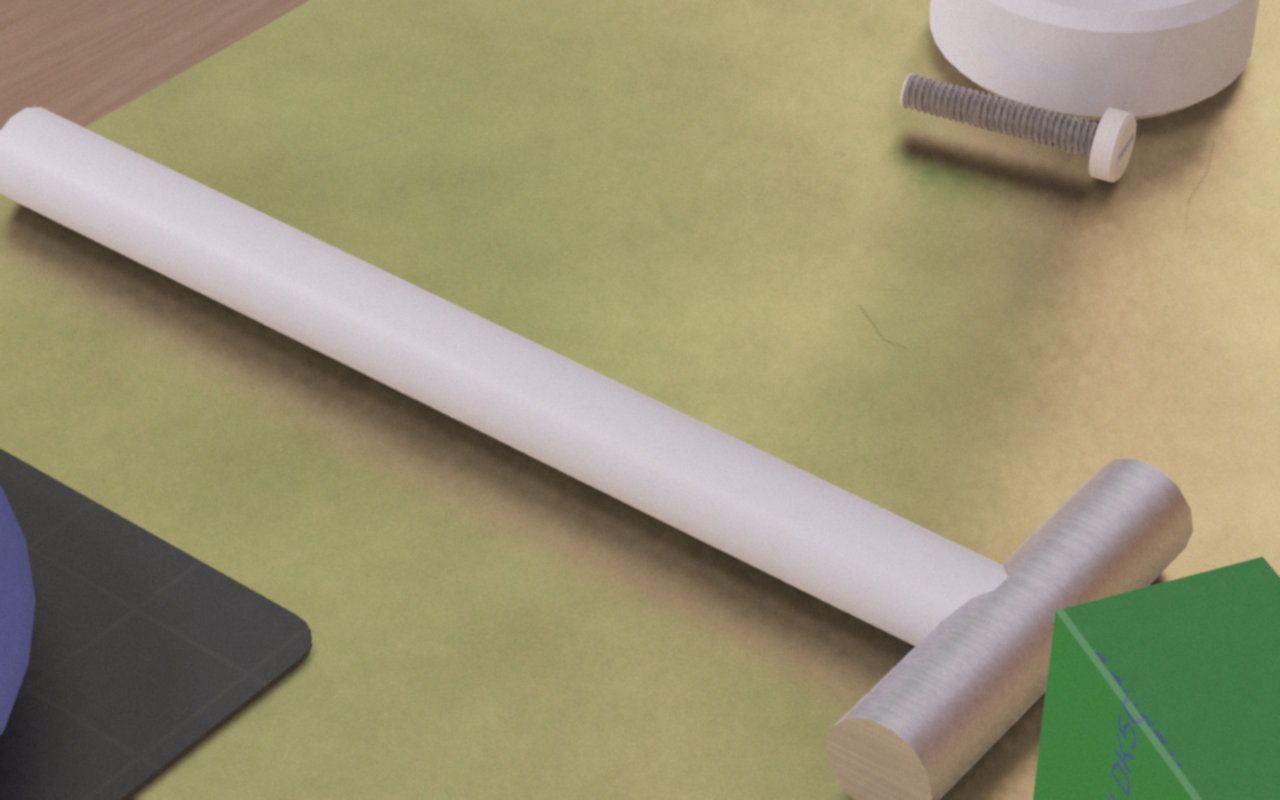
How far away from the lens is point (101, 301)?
93.6 cm

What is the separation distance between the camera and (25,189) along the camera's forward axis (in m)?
0.949

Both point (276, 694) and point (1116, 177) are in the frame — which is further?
point (1116, 177)

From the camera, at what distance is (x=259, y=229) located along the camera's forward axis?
918 millimetres

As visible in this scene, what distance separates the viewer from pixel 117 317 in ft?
3.053

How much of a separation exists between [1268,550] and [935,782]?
0.129 meters

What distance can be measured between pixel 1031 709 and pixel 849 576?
0.164 ft

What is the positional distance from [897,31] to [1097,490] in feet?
0.770

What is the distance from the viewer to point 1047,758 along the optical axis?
60.2cm

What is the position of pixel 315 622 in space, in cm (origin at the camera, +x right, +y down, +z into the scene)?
(-7.4, 5.1, 84.3)

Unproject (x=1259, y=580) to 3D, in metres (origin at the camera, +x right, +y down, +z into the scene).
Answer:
(0.099, 0.029, 0.592)

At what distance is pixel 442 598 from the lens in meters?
0.850

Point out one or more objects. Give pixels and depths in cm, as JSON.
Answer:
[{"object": "bolt", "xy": [1029, 123], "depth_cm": 98.7}]

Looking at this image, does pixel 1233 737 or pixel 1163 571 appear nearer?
pixel 1233 737

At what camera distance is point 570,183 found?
0.980 metres

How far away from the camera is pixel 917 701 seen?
78.7cm

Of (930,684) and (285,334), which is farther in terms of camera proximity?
(285,334)

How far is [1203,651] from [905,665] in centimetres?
22.4
